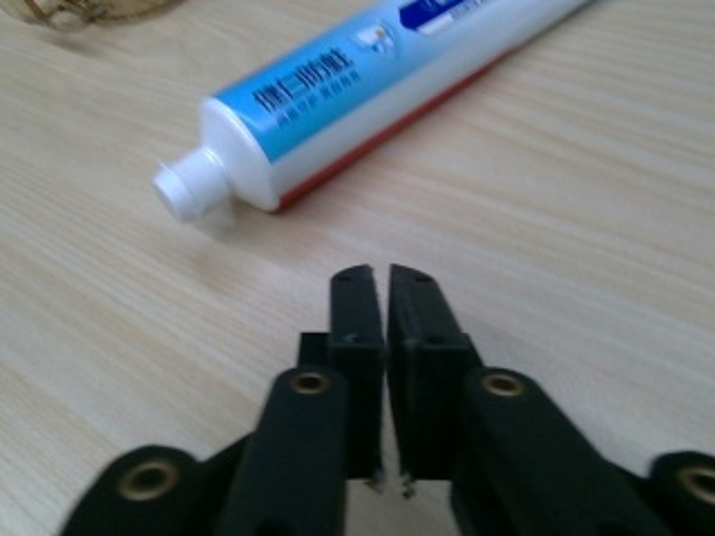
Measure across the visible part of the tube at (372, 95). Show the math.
Physical span ≈ 3.6 cm
Edge pixels: (331, 31), (395, 130)
Apparent span = √((395 − 331)² + (130 − 31)²) = 118 px
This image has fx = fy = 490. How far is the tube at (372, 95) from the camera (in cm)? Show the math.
Depth = focal length × physical span / apparent span = 490 × 3.6 / 118 = 14.9 cm
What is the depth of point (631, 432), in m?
0.117
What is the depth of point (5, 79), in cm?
20.9
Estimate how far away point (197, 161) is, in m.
0.138
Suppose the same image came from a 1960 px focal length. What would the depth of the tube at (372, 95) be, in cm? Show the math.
Depth = focal length × physical span / apparent span = 1960 × 3.6 / 118 = 59.8 cm
